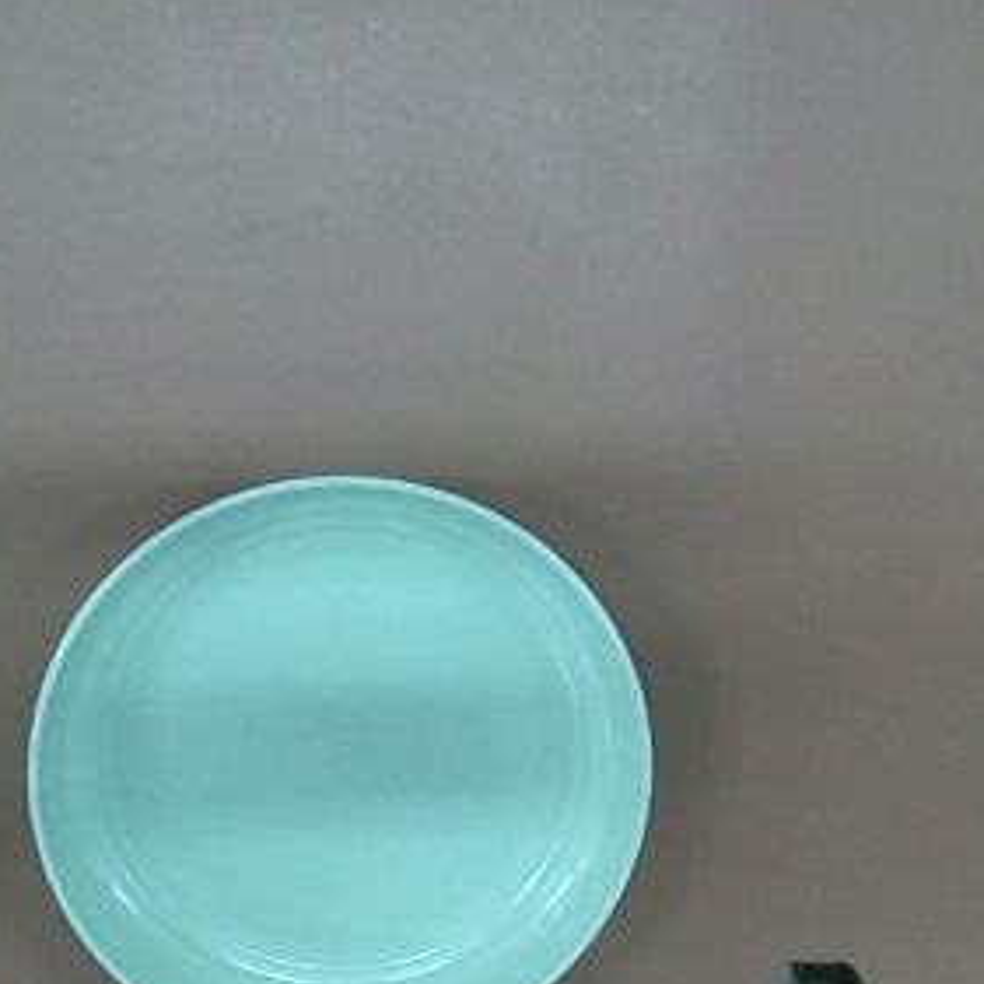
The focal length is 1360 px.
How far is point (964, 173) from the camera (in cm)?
44.5
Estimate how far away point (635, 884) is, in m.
0.47
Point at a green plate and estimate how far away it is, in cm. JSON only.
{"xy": [341, 754], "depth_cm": 45.3}
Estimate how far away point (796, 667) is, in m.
0.47
